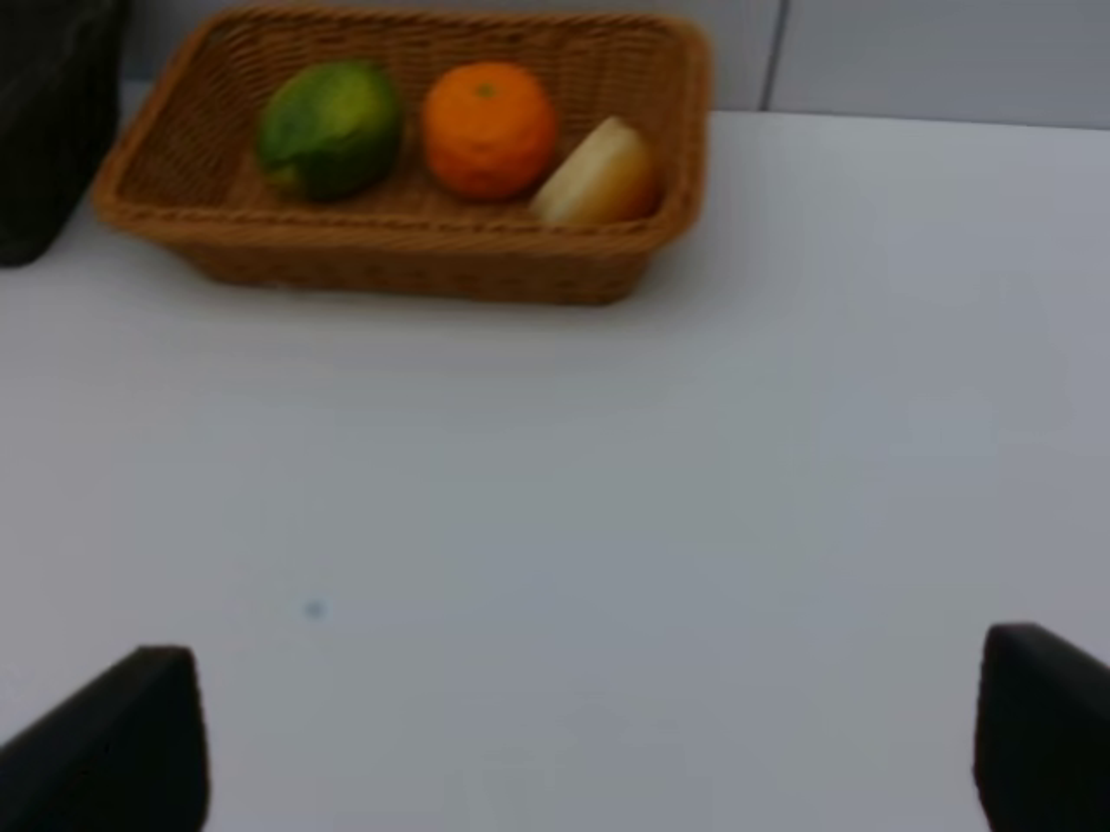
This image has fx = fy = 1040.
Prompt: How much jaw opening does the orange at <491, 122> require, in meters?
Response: It's about 0.071 meters across.

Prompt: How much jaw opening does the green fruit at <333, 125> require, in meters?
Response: It's about 0.074 meters across.

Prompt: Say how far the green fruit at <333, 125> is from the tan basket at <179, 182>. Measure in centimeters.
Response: They're about 9.0 centimeters apart.

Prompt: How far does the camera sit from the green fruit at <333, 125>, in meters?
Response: I'd estimate 0.535 meters.

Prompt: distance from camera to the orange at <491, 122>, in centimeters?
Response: That's 54.3 centimeters.

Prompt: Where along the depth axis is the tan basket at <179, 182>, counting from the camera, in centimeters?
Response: About 55.3 centimeters.

